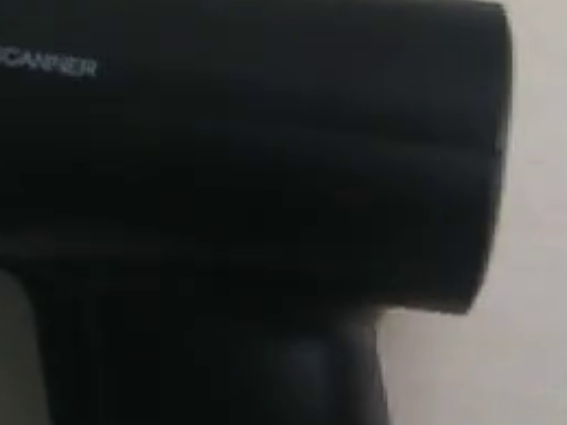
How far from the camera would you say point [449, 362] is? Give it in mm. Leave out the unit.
172

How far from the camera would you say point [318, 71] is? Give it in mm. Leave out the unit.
125

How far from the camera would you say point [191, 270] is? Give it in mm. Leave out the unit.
133

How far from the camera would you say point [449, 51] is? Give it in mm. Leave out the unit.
126

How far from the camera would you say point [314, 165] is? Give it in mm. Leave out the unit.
124

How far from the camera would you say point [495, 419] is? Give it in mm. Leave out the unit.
171

